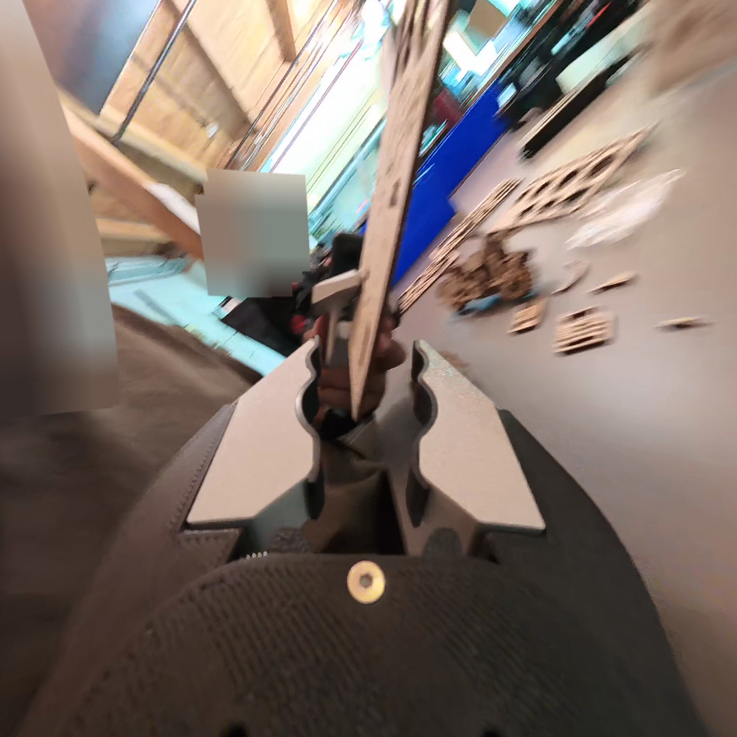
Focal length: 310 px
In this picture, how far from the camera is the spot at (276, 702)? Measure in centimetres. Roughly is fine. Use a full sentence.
The distance from the camera to the spot at (276, 702) is 4 centimetres.
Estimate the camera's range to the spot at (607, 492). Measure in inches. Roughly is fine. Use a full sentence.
Relative to the camera, the spot at (607, 492) sits at a depth of 5 inches.
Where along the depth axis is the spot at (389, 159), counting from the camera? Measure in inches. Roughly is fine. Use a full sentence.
Looking through the camera, the spot at (389, 159) is about 5 inches away.
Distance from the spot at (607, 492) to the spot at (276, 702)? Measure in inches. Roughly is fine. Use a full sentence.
The direct distance between the spot at (276, 702) and the spot at (607, 492) works out to 6 inches.
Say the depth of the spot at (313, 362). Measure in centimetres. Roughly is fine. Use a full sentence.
The spot at (313, 362) appears at a camera distance of 12 centimetres.
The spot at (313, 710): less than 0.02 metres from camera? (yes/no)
No
